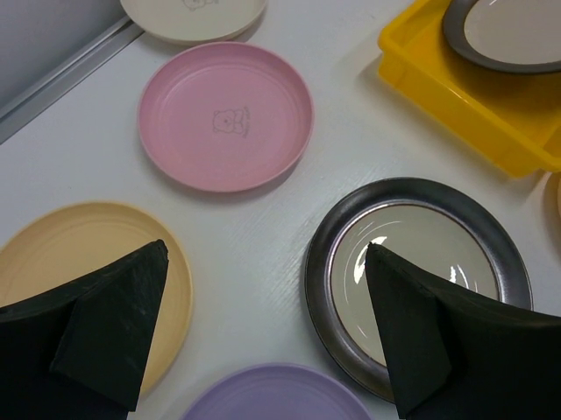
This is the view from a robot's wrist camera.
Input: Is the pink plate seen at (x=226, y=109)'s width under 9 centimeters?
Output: no
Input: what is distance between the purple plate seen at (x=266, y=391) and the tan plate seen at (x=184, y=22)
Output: ~44.9 centimeters
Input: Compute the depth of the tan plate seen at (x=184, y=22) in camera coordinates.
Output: ~44.7 centimeters
